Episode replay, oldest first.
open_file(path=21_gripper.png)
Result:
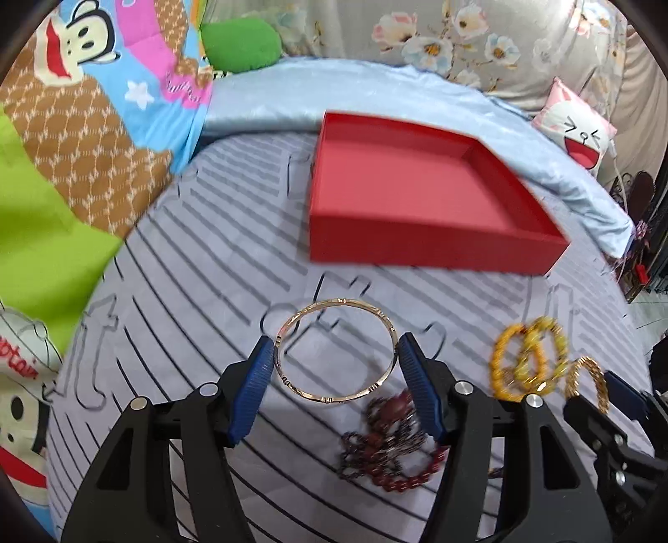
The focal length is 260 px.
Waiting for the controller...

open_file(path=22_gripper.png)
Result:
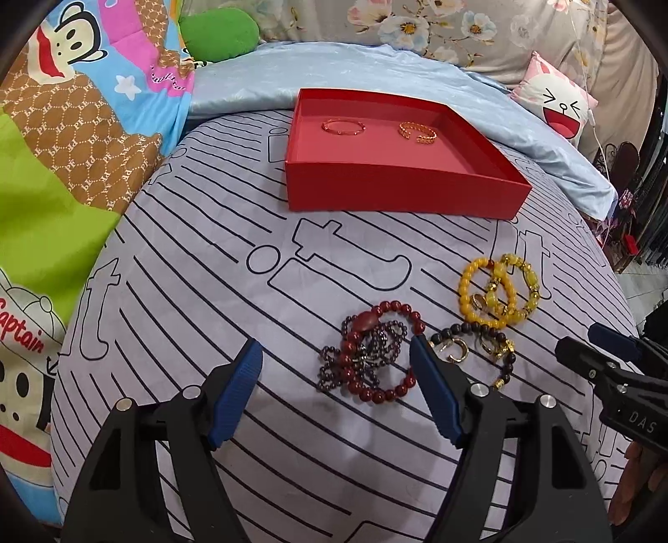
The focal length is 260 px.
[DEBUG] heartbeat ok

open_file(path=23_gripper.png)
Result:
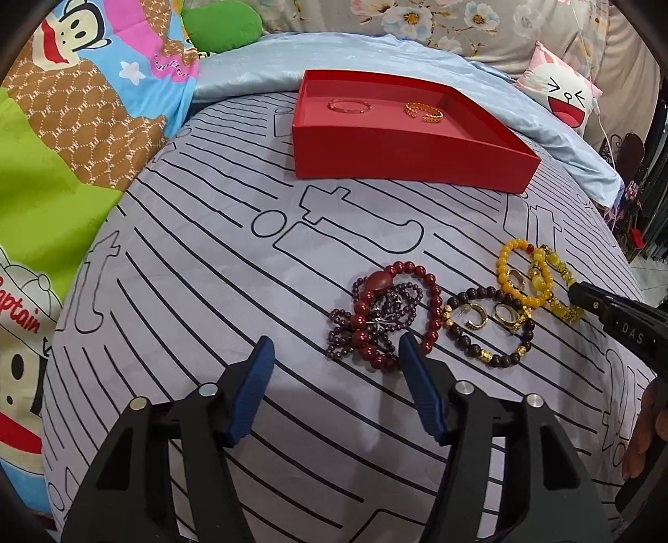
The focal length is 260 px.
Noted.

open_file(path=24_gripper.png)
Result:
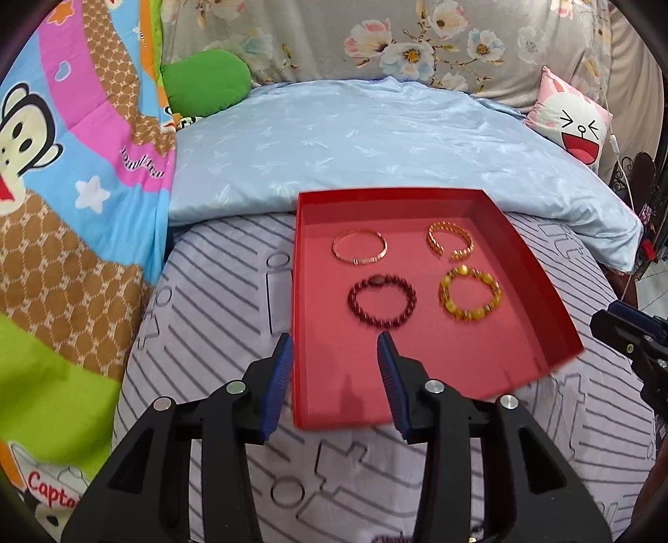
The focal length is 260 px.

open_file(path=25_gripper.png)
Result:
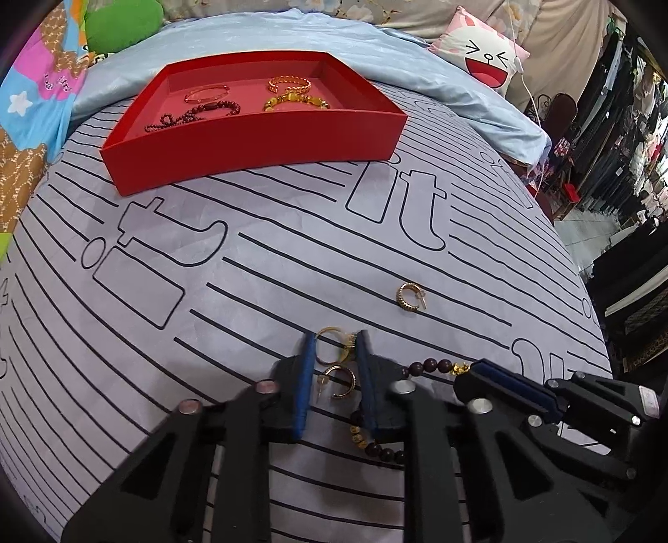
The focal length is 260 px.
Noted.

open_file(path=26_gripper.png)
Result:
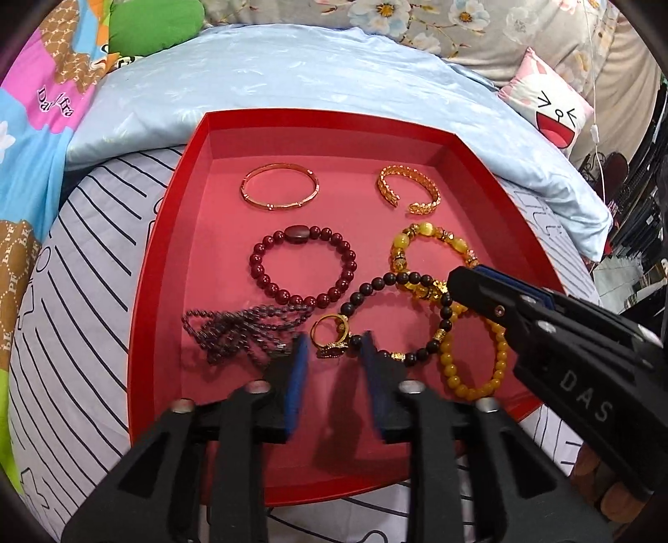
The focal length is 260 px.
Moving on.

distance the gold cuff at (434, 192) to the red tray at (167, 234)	21.6 cm
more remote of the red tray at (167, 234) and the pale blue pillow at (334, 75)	The pale blue pillow
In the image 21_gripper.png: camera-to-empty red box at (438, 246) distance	17.6 cm
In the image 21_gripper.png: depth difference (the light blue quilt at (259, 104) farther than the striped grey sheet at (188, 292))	17.3 cm
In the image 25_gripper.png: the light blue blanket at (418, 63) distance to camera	46.5 cm
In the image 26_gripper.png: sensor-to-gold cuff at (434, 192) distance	21.9 cm
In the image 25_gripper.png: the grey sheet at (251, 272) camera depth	14.3 cm
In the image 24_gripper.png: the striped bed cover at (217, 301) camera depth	24.6 cm
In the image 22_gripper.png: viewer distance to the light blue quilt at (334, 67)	48.4 cm
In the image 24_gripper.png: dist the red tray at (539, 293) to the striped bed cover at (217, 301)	33.2 cm
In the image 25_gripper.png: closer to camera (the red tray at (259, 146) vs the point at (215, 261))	The point at (215, 261)
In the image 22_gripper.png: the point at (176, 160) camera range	26.7 cm
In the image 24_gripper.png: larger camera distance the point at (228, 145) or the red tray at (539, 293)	The point at (228, 145)
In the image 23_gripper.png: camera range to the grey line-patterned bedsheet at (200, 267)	15.3 cm
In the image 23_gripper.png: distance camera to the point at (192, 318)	13.3 cm
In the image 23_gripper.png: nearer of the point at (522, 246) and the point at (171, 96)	The point at (522, 246)
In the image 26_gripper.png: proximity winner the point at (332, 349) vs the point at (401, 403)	The point at (401, 403)
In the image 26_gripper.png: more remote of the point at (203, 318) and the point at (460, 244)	The point at (460, 244)
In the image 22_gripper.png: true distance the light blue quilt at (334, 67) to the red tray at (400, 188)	51.9 cm
